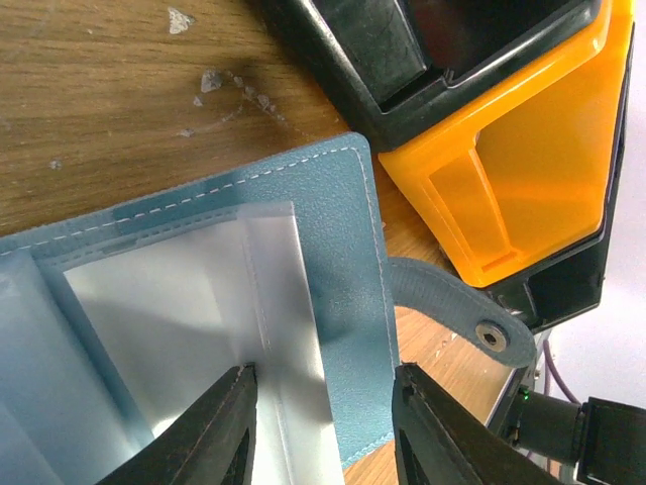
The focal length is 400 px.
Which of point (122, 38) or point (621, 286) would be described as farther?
point (621, 286)

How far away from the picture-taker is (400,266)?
0.115m

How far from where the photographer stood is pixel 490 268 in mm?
195

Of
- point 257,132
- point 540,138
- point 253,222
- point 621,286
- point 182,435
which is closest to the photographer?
point 182,435

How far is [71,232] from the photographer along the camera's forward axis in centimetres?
7.3

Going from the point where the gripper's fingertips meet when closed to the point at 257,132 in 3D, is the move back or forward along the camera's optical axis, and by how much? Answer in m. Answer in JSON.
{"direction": "forward", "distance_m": 0.024}

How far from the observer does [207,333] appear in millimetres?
88

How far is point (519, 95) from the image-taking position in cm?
11.3

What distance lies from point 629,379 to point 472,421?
0.771m

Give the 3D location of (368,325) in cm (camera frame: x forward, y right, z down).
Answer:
(10.8, 1.3, 2.2)

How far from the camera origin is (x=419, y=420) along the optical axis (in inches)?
2.89

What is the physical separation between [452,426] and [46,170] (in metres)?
0.089

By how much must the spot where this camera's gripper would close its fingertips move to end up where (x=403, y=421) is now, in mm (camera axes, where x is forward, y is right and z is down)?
(-8, 17, 4)

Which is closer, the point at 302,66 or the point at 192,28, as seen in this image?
the point at 192,28

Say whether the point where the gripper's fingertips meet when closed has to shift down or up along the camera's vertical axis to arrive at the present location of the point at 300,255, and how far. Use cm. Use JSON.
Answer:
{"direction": "up", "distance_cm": 3.2}

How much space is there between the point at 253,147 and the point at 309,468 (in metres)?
0.090

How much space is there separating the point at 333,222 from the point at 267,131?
0.146 ft

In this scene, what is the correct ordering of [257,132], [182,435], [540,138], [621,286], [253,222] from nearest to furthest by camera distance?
1. [182,435]
2. [253,222]
3. [257,132]
4. [540,138]
5. [621,286]

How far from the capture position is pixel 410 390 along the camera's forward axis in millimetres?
81

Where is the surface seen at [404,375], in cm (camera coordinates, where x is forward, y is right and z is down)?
(8.6, 1.8, 2.8)

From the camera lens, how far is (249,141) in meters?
0.118

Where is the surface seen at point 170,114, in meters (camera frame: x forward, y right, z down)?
(0.097, -0.037, -0.033)

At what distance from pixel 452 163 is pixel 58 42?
112mm

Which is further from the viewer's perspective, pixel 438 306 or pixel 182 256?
pixel 438 306

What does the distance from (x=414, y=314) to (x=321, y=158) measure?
154mm

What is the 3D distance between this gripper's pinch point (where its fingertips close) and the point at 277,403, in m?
0.012

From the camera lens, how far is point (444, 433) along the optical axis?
0.062m
